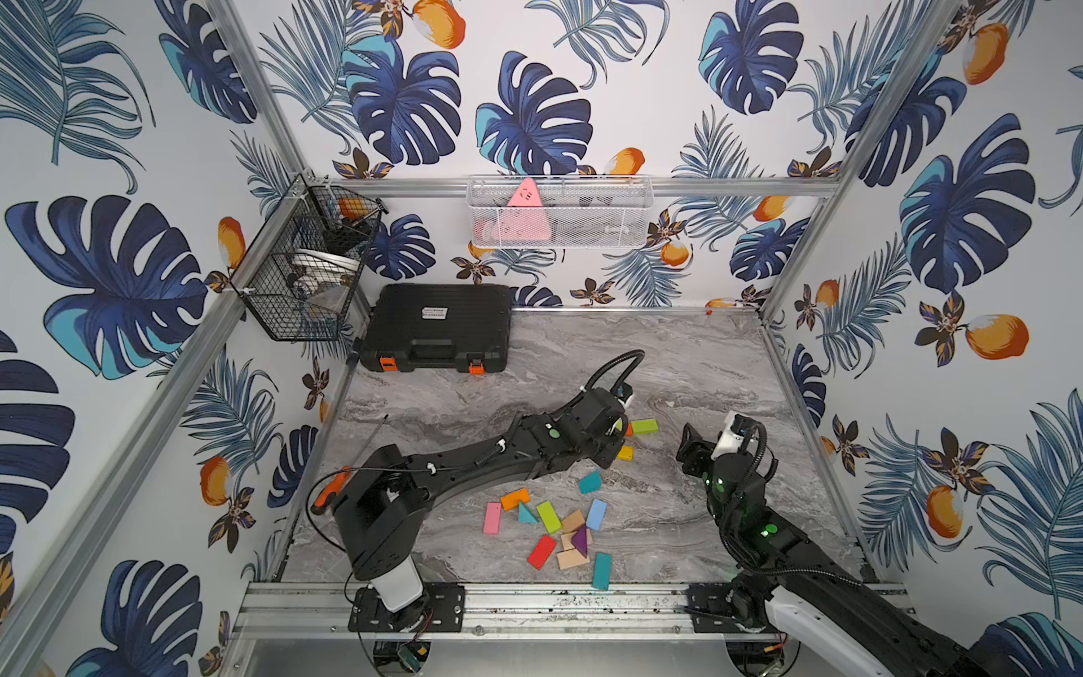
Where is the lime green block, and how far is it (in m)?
(553, 524), 0.849 m
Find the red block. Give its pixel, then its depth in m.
(538, 557), 0.822 m
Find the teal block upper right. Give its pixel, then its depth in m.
(592, 482), 0.917 m
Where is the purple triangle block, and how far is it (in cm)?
(580, 539), 80.8 cm
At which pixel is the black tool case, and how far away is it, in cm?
(420, 328), 112.1 cm
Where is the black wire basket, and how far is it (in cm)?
(299, 280), 84.8 cm
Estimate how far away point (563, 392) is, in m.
1.062
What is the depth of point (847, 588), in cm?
52.0
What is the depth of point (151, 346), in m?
0.586
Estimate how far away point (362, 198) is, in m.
0.948
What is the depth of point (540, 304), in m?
1.288
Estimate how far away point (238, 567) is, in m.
0.773
